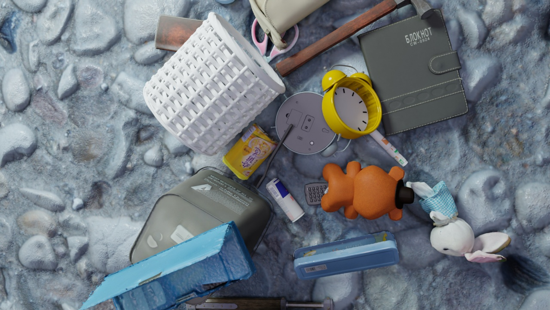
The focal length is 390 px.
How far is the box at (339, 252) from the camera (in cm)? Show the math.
Edge pixels: (294, 266), (397, 246)
Real size ≈ 21.3 cm
Size in pixels = √((397 - 294)² + (266 - 246)²) = 105 px
Distance from the camera = focal length × real size / size in pixels = 390 × 21.3 / 105 = 79.1 cm
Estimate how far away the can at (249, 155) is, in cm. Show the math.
Edge pixels: (266, 133), (232, 171)
Real size ≈ 10.3 cm
Size in pixels = √((266 - 232)² + (171 - 133)²) = 51 px
Distance from the camera = focal length × real size / size in pixels = 390 × 10.3 / 51 = 78.8 cm
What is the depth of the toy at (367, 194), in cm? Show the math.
Edge pixels: (322, 195), (412, 201)
Real size ≈ 17.1 cm
Size in pixels = √((412 - 322)² + (201 - 195)²) = 90 px
Distance from the camera = focal length × real size / size in pixels = 390 × 17.1 / 90 = 74.1 cm
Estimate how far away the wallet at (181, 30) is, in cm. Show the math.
Edge pixels: (159, 17), (202, 23)
Real size ≈ 9.1 cm
Size in pixels = √((202 - 159)² + (23 - 17)²) = 43 px
Distance from the camera = focal length × real size / size in pixels = 390 × 9.1 / 43 = 82.5 cm
